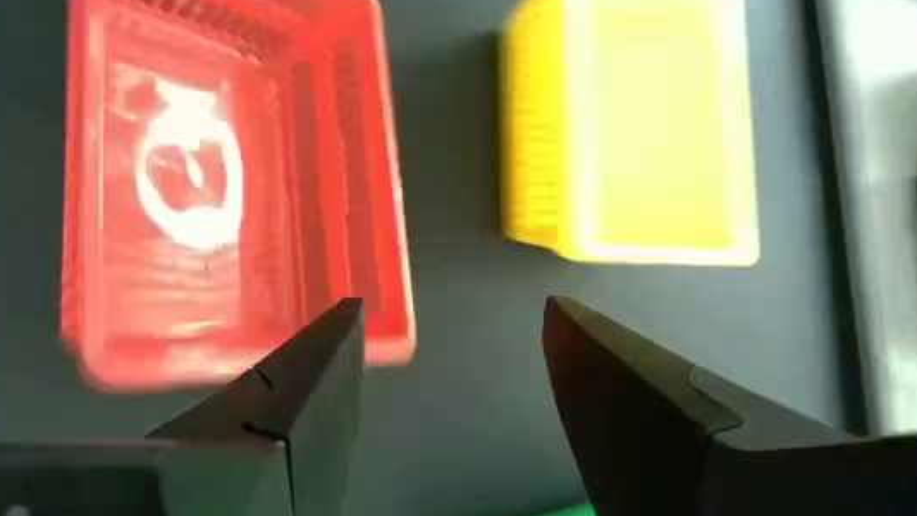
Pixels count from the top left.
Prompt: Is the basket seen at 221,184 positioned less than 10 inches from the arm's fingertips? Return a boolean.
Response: true

